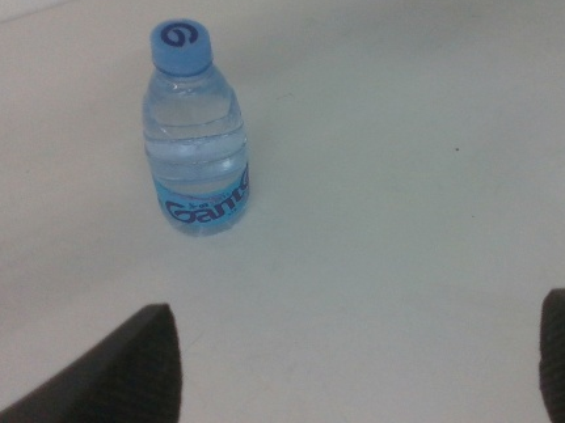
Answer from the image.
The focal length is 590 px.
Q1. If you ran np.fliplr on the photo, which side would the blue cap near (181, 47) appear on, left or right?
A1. Right.

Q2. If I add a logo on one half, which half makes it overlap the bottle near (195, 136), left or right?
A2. Left.

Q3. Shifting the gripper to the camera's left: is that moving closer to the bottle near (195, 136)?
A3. Yes.

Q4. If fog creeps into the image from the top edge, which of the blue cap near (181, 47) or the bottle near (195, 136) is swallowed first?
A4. The blue cap.

